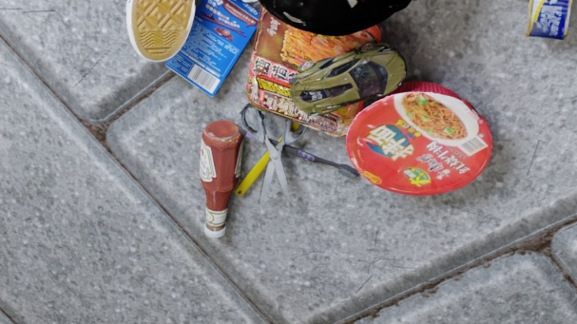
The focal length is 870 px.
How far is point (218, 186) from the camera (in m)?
1.302
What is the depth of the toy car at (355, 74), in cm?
110.0
